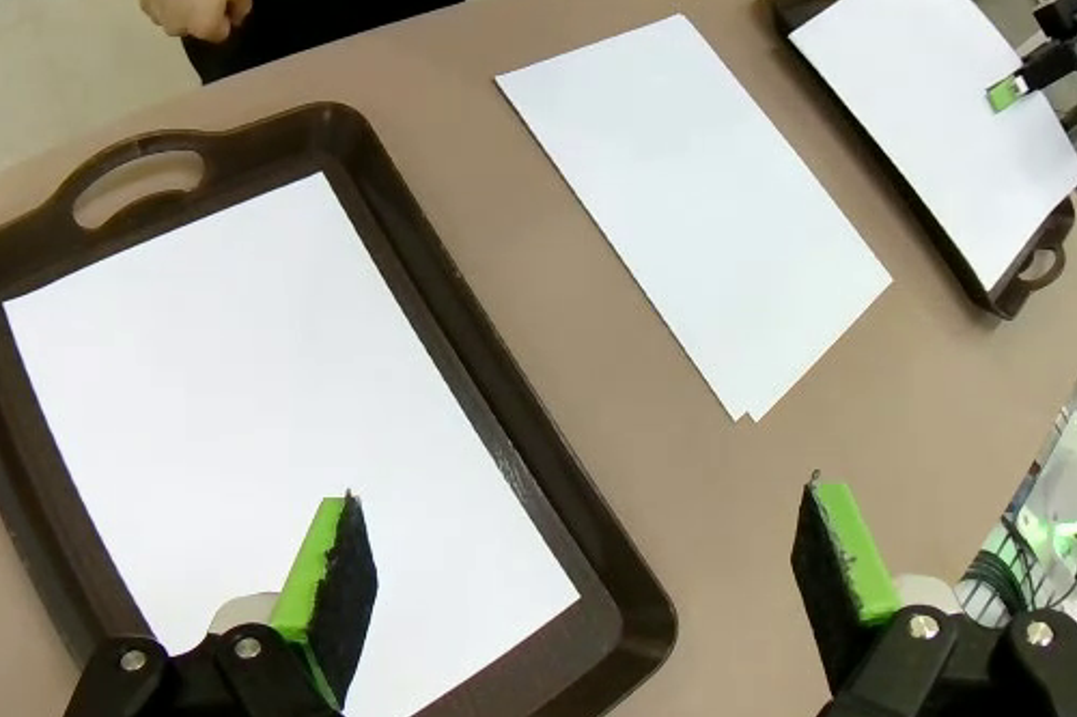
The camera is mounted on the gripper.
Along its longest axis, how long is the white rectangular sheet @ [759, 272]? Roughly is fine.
About 0.30 metres.
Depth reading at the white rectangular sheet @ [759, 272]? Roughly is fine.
About 0.57 metres.
